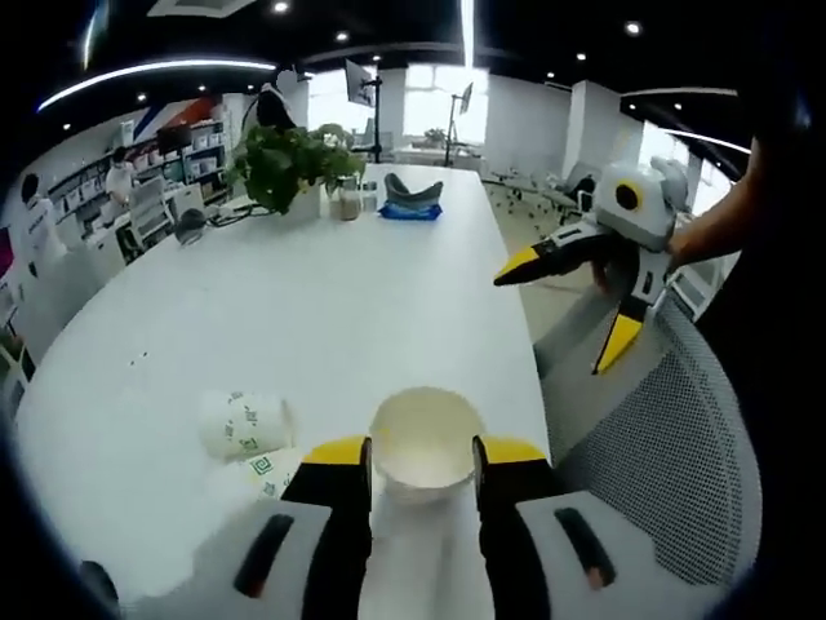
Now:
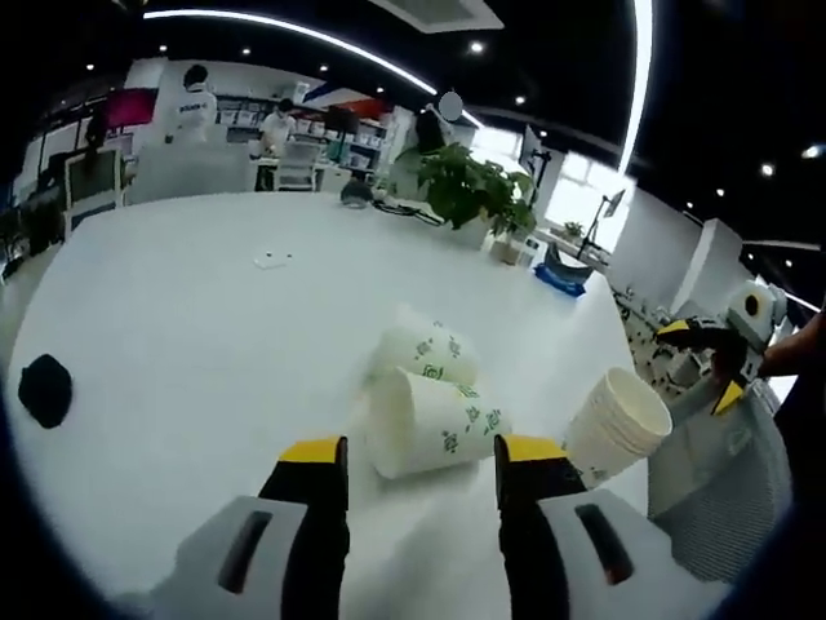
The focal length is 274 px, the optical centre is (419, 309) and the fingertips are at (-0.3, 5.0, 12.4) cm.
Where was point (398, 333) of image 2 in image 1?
[208, 424]
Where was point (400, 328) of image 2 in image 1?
[209, 418]
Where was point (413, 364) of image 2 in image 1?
[231, 445]
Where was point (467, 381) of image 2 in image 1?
[274, 444]
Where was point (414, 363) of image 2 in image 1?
[231, 444]
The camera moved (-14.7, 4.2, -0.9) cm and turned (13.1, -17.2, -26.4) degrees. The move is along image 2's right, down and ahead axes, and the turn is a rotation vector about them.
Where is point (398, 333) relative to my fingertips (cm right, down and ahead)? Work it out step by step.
Match in image 1: (208, 424)
Lens distortion: too large to triangulate
Depth ~ 20.9 cm
Right of the camera = (x - centre x) * depth / focal length = (398 - 419) * 20.9 / 274 = -1.6 cm
Down from the camera = (y - centre y) * depth / focal length = (333 - 309) * 20.9 / 274 = 1.8 cm
Offset = (right, down, depth) - fingertips = (-1.6, 1.8, 20.9) - (-0.3, 5.0, 12.4) = (-1.3, -3.2, 8.5) cm
Would the fingertips close on that exact spot? no
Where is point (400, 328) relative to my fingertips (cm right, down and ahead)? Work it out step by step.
Match in image 1: (209, 418)
Lens distortion: too large to triangulate
Depth ~ 21.1 cm
Right of the camera = (x - centre x) * depth / focal length = (400 - 419) * 21.1 / 274 = -1.5 cm
Down from the camera = (y - centre y) * depth / focal length = (328 - 309) * 21.1 / 274 = 1.5 cm
Offset = (right, down, depth) - fingertips = (-1.5, 1.5, 21.1) - (-0.3, 5.0, 12.4) = (-1.2, -3.5, 8.7) cm
Would the fingertips close on that exact spot? no
